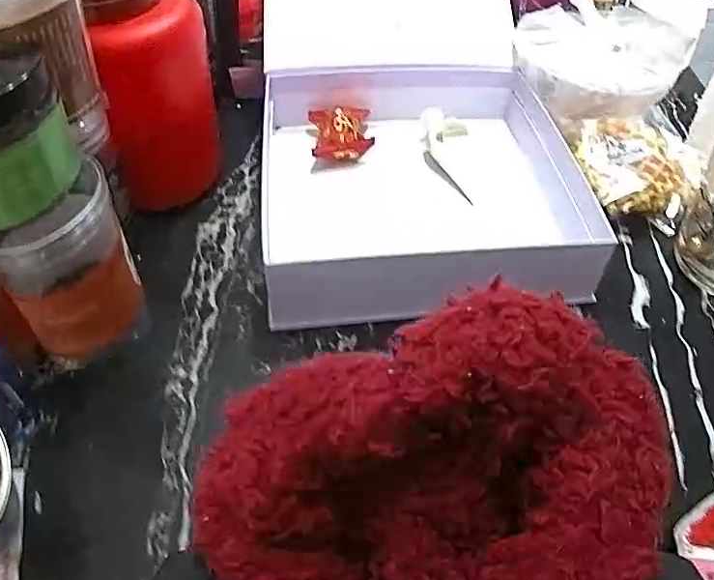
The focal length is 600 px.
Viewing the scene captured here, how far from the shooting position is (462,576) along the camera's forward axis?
79mm

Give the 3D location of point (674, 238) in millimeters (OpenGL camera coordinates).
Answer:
(260, 47, -439)

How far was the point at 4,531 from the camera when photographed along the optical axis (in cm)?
27.3

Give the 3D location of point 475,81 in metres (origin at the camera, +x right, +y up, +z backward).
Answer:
(0.101, 0.186, -0.498)

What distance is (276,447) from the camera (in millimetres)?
81

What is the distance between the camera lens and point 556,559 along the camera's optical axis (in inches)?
2.89

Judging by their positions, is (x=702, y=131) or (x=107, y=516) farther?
(x=702, y=131)

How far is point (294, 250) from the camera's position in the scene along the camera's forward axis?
417 mm

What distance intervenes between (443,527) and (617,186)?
0.41 meters

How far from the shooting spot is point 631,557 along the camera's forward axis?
0.07 metres

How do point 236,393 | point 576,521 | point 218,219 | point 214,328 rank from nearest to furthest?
point 576,521 < point 236,393 < point 214,328 < point 218,219

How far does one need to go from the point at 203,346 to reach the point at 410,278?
13.7 cm

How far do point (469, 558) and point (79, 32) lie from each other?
337 mm

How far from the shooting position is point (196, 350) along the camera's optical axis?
1.202 ft

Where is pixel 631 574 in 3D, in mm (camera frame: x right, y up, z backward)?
(39, -41, -72)

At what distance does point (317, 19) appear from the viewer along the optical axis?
482 mm

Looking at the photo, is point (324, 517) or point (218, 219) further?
point (218, 219)

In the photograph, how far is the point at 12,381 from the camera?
1.027ft

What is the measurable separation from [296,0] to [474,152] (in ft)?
0.69

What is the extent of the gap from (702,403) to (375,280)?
0.23m

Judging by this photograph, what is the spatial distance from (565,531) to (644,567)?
15 millimetres

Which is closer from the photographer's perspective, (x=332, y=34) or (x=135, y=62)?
(x=135, y=62)

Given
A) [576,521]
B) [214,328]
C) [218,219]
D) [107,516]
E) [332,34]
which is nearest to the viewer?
[576,521]
